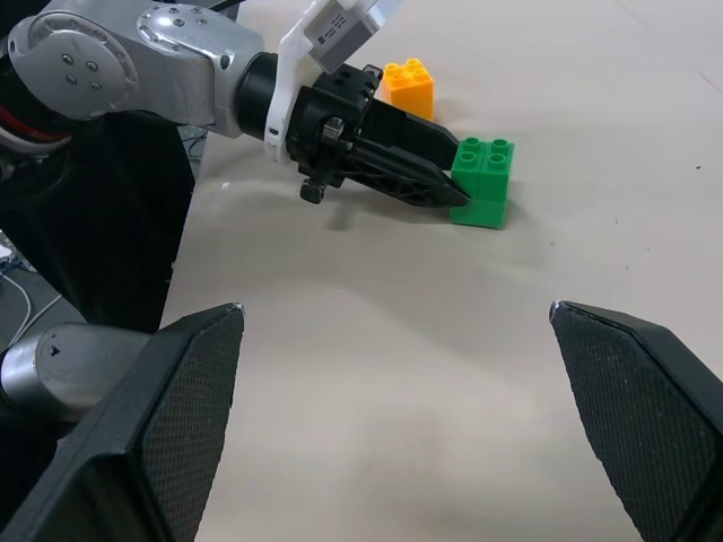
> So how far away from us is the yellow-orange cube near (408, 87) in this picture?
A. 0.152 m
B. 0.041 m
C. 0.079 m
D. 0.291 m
D
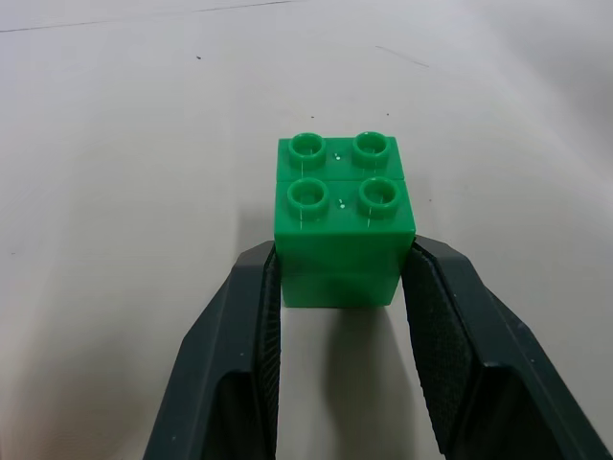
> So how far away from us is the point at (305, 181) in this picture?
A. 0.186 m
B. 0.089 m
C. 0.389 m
B
